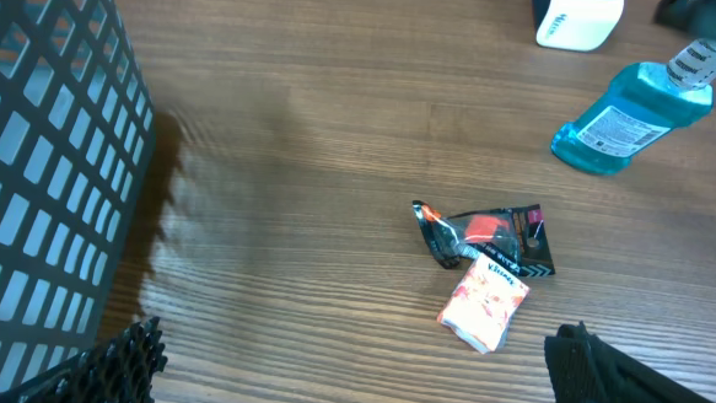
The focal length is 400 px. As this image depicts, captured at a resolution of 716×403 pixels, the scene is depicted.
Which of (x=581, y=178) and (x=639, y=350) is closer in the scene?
(x=639, y=350)

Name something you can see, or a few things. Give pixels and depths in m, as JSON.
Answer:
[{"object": "blue bottle", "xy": [629, 117], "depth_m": 0.363}]

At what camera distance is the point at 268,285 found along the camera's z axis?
370 millimetres

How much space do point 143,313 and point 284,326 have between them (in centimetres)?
12.6

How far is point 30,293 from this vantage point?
0.228 m

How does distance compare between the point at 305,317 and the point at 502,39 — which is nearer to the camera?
the point at 305,317

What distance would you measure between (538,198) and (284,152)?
0.279 meters

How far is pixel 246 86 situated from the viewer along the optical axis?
456mm

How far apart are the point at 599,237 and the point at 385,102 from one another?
0.902ft

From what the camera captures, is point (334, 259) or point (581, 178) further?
point (581, 178)

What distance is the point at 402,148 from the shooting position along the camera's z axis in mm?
442

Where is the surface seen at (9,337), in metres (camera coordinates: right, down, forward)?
(-0.193, 0.075, 0.215)

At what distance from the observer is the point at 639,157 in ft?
1.531

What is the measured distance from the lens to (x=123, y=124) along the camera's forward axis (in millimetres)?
321

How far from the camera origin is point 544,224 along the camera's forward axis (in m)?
0.421

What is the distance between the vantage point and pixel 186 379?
33.3cm

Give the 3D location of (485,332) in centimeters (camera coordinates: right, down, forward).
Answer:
(10.8, 11.1, 33.7)

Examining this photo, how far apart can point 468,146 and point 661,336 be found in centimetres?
26.5
